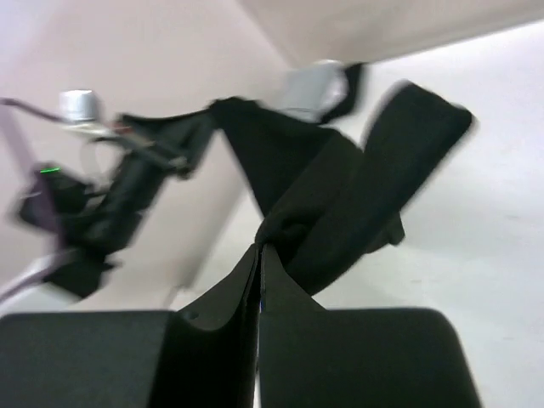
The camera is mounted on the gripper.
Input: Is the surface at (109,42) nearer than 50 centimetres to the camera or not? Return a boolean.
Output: False
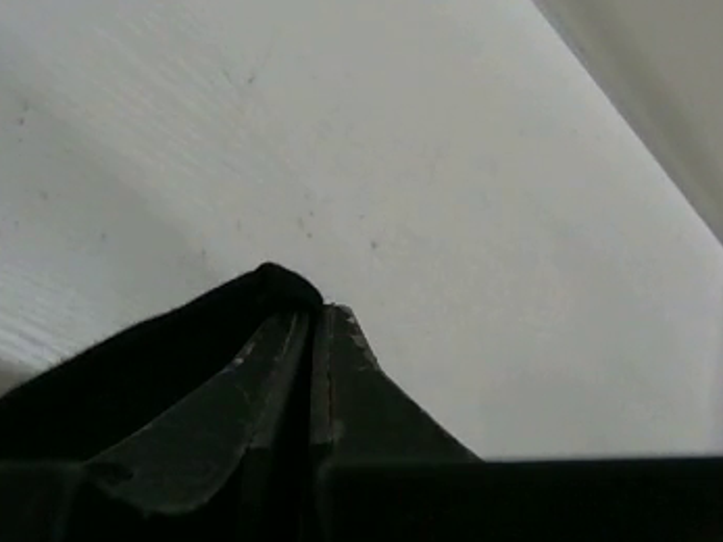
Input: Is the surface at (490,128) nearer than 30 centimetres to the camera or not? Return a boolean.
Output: False
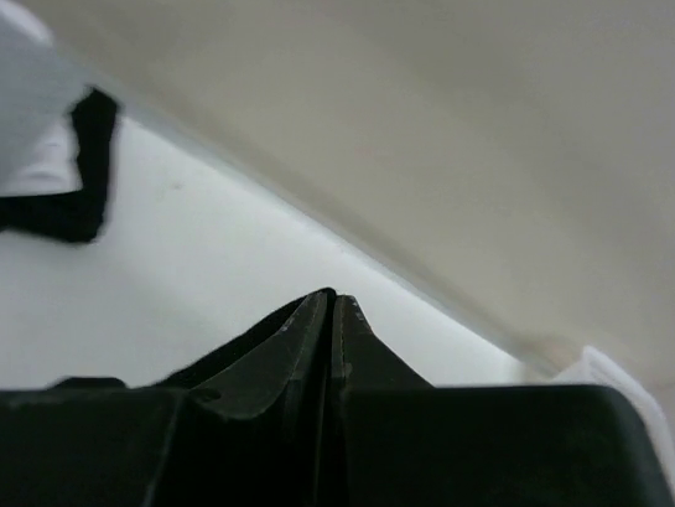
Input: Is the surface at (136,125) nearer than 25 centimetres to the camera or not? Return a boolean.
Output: False
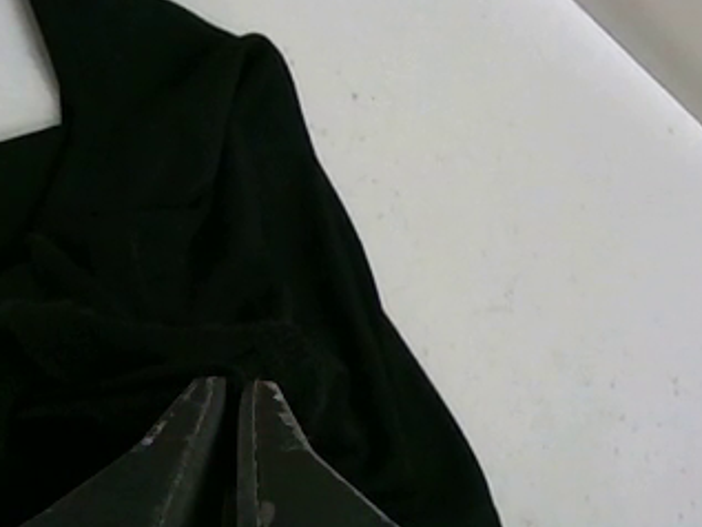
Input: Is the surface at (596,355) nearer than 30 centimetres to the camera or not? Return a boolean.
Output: False
